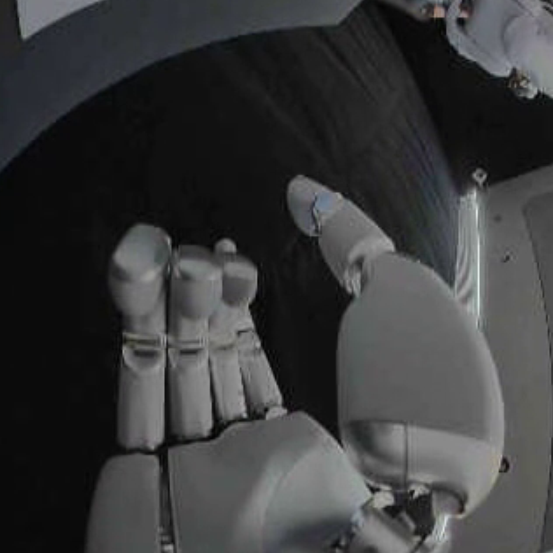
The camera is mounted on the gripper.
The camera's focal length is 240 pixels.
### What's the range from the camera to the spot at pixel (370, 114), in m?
1.213 m

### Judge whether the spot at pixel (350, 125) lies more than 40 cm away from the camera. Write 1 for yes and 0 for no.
1

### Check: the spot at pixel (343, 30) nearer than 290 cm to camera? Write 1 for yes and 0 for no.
1

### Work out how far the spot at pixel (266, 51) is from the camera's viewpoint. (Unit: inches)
30.2 in

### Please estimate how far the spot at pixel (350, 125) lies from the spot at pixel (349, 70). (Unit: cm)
35.5 cm

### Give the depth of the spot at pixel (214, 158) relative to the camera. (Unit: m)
0.611 m

